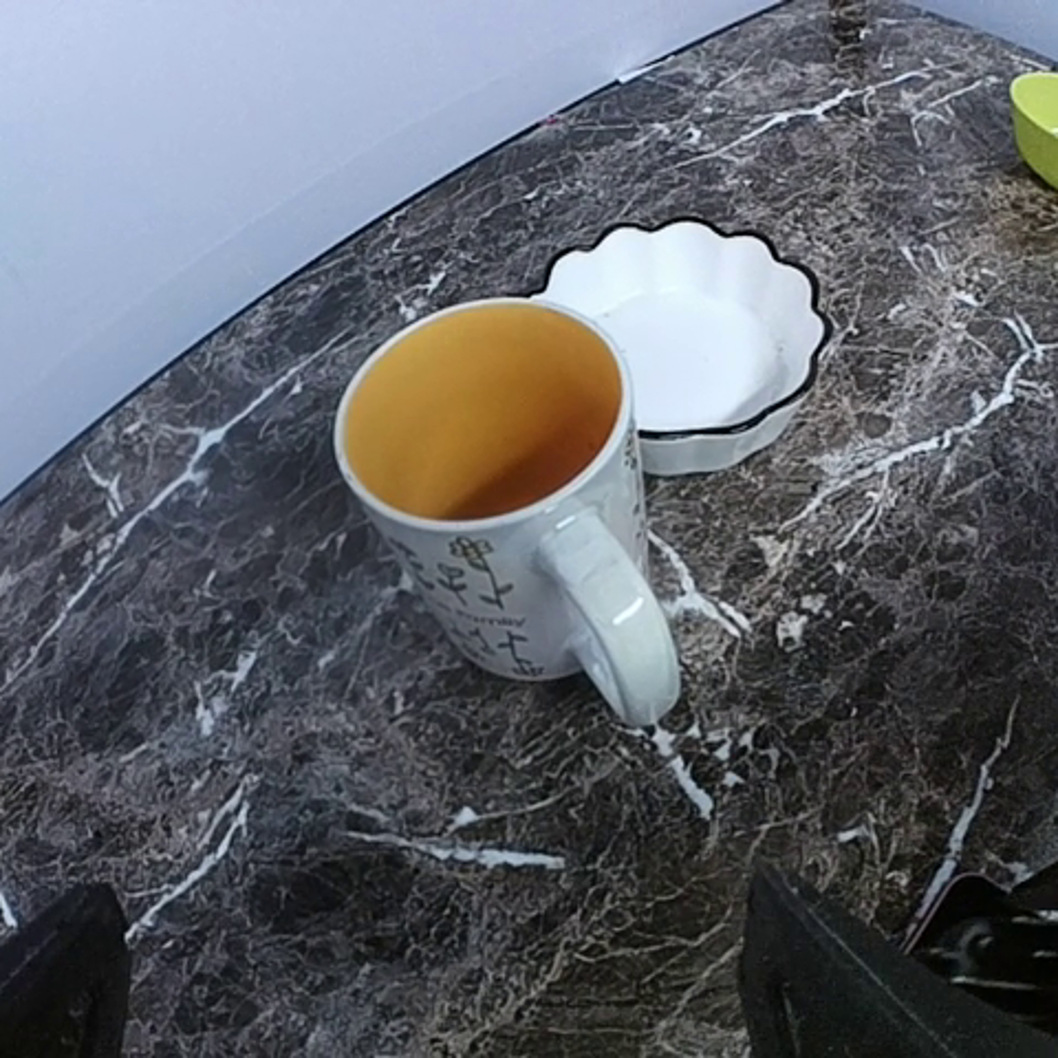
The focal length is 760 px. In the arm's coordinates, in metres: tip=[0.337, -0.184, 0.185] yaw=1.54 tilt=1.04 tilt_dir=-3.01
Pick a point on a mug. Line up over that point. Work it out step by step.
Mug: pixel (483, 430)
Going straight down, the gripper lands at: (570, 959)
Gap right in the image ~ -0.005 m
Gap up in the image ~ 0.171 m
Image right, in the arm's axes = (cos(yaw), sin(yaw)) = (cos(1.54), sin(1.54)) = (0.031, 1.000)
Image up, in the arm's axes = (-sin(yaw), cos(yaw)) = (-1.000, 0.031)
Move = gap right * image right + gap up * image up = -0.005 * (0.031, 1.000) + 0.171 * (-1.000, 0.031) = (-0.171, 0.000) m
Goal = tip + move = (0.337, -0.184) + (-0.171, 0.000) = (0.166, -0.184) m
Distance to move = sqrt((-0.171)**2 + 0.000**2) = 0.171 m
Already lined up (within 0.02 m)? 0.171 >= 0.02, so no
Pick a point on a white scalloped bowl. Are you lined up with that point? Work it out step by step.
White scalloped bowl: pixel (717, 325)
Going straight down, the gripper lands at: (570, 959)
Gap right in the image ~ 0.106 m
Gap up in the image ~ 0.266 m
Image right, in the arm's axes = (cos(yaw), sin(yaw)) = (cos(1.54), sin(1.54)) = (0.031, 1.000)
Image up, in the arm's axes = (-sin(yaw), cos(yaw)) = (-1.000, 0.031)
Move = gap right * image right + gap up * image up = 0.106 * (0.031, 1.000) + 0.266 * (-1.000, 0.031) = (-0.263, 0.114) m
Goal = tip + move = (0.337, -0.184) + (-0.263, 0.114) = (0.074, -0.070) m
Distance to move = sqrt((-0.263)**2 + 0.114**2) = 0.287 m
Lined up (within 0.02 m)? 0.287 >= 0.02, so no
